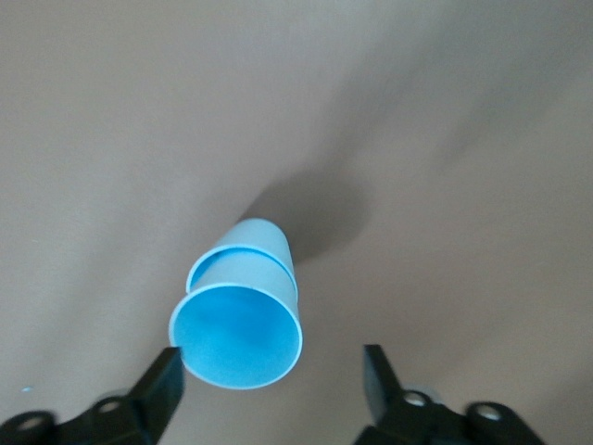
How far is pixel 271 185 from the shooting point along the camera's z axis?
0.949 feet

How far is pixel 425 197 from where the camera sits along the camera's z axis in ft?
0.950

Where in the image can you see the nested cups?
(239, 320)

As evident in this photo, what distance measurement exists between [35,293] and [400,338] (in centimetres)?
33.6

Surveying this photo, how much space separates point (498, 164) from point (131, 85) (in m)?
0.288

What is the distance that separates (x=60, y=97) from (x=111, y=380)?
0.264m

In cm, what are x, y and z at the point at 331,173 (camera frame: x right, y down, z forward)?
(2.6, -4.0, 28.6)

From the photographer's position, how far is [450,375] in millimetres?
341

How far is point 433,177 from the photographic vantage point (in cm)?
28.4

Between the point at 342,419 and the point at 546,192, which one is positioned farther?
the point at 342,419

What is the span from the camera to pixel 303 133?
0.276 m

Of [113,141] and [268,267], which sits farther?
[113,141]

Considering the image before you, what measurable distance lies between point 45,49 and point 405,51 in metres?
0.261

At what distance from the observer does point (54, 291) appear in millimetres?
322

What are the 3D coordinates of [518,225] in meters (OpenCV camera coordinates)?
(0.182, 0.001, 0.294)

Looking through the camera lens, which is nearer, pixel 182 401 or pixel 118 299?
pixel 118 299

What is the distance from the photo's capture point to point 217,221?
0.298 m

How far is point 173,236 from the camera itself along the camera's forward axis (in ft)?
0.994

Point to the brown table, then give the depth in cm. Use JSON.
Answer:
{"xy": [445, 139], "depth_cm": 27.4}
